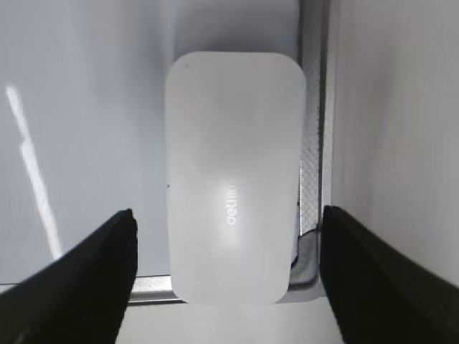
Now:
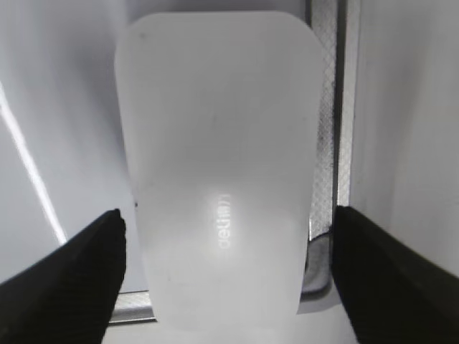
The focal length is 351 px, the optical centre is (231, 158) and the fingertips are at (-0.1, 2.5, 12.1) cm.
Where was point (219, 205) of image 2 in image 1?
[229, 189]
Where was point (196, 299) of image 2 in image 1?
[207, 271]
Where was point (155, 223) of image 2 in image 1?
[181, 202]
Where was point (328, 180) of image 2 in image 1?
[315, 183]
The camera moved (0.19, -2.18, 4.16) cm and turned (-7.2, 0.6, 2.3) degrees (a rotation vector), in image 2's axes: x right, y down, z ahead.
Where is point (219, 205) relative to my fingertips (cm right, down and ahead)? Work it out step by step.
In image 1: (229, 189)
Lens distortion: small
With the camera's turn undone = (229, 189) rotated by (7.2, -0.6, -2.3) degrees = (226, 145)
Disparity in y = 145 - 205 = -60 px
Pixels from centre = 145 - 158 = -13 px
Depth = (focal length × move down - pixels from centre × move ahead) / disparity = (351 × (-2.18) - (-13) × 4.16) / (-60) = (-765.18 - (-54.08)) / (-60) = -711.1 / (-60) = 11.9 cm
Right of the camera = (x - centre x) × depth / focal length = (219 - 231) × 11.9 / 351 = -0.4 cm
Down from the camera = (y - centre y) × depth / focal length = (205 - 158) × 11.9 / 351 = 1.6 cm
From the fingertips = (right, down, depth) - fingertips = (-0.4, 1.6, 11.9) - (-0.1, 2.5, 12.1) = (-0.3, -0.9, -0.2) cm
Between the fingers? maybe
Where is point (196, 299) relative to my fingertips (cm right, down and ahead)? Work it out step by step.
In image 1: (207, 271)
Lens distortion: small
With the camera's turn undone = (207, 271) rotated by (7.2, -0.6, -2.3) degrees = (208, 225)
Disparity in y = 225 - 299 = -74 px
Pixels from centre = 225 - 158 = 67 px
Depth = (focal length × move down - pixels from centre × move ahead) / disparity = (351 × (-2.18) - 67 × 4.16) / (-74) = (-765.18 - 278.72) / (-74) = -1043.9 / (-74) = 14.1 cm
Right of the camera = (x - centre x) × depth / focal length = (196 - 231) × 14.1 / 351 = -1.4 cm
Down from the camera = (y - centre y) × depth / focal length = (299 - 158) × 14.1 / 351 = 5.7 cm
From the fingertips = (right, down, depth) - fingertips = (-1.4, 5.7, 14.1) - (-0.1, 2.5, 12.1) = (-1.3, 3.2, 2.0) cm
Between the fingers? no
